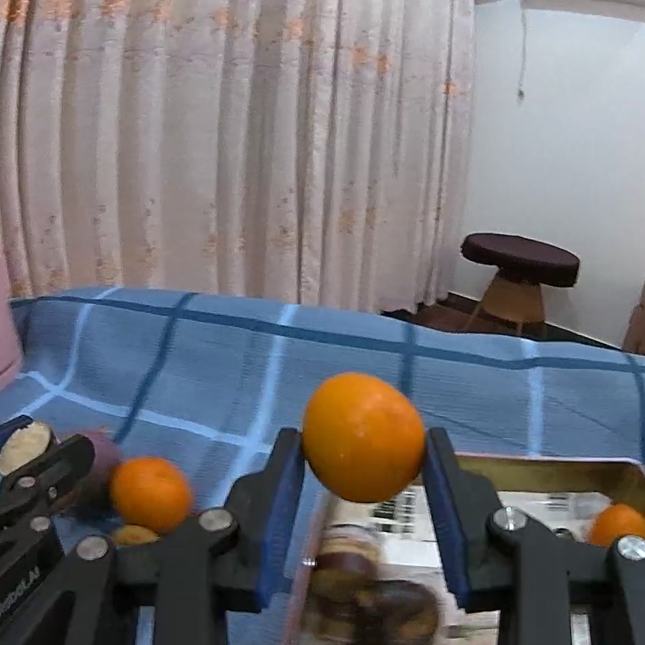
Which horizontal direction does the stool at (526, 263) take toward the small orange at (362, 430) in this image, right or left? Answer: Left.
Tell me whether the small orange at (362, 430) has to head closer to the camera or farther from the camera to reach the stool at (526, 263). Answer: Farther.
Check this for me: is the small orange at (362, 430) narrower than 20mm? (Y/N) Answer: N.
